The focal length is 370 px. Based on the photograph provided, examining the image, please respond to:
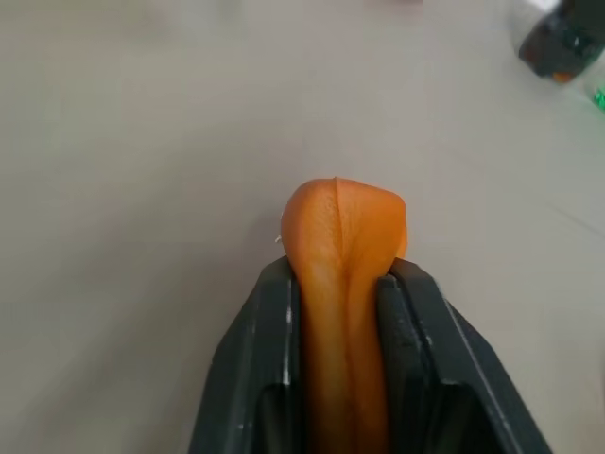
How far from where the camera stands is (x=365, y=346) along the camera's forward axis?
6.7 cm

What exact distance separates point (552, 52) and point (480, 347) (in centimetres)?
37.9

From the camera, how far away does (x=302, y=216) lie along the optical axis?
82 millimetres

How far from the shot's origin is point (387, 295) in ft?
0.231

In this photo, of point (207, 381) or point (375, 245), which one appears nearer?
point (207, 381)

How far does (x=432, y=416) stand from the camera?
0.184ft

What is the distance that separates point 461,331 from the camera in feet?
0.202

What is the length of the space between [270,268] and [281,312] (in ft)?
0.059

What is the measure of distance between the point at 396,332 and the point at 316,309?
0.015m

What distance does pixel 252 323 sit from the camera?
6.3cm

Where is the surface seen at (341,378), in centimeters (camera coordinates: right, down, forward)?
(0.8, 2.6, 6.4)

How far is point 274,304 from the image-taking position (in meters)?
0.068

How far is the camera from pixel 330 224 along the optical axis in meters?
0.081

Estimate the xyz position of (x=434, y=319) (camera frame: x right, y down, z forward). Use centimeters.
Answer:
(2.3, 1.6, 6.3)

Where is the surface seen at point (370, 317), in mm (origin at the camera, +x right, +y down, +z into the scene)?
(14, 17, 70)

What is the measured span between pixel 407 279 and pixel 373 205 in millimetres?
20

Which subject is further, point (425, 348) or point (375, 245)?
point (375, 245)

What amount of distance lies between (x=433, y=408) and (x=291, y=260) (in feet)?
0.125

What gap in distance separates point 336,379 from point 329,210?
3.5cm

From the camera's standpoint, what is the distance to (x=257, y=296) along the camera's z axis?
71 millimetres
